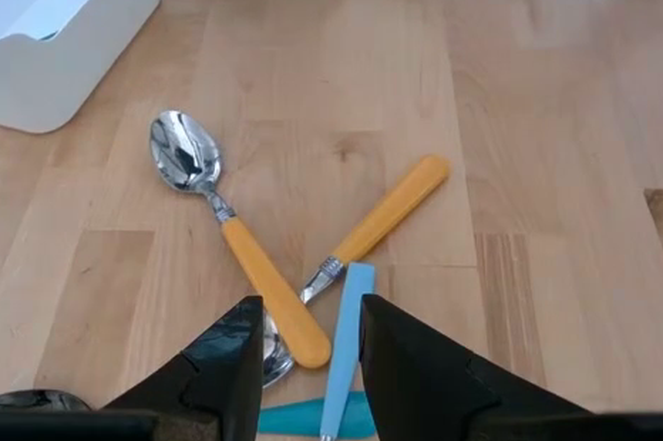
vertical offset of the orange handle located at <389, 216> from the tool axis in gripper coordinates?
The TCP, moving up or down in the tool frame to center on the orange handle located at <389, 216>, needs to go 0.8 inches down.
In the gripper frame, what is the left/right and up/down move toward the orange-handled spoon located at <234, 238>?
It's 1.1 inches left and 1.3 inches down in the gripper's frame.
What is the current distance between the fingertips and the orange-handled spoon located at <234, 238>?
6.1 inches from the fingertips.
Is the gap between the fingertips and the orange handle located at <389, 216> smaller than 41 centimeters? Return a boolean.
True
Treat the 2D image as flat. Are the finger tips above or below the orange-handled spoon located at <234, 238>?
The finger tips appear below the orange-handled spoon located at <234, 238> in the 2D image.
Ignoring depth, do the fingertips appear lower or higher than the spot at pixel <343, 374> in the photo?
The fingertips are higher in the photo.
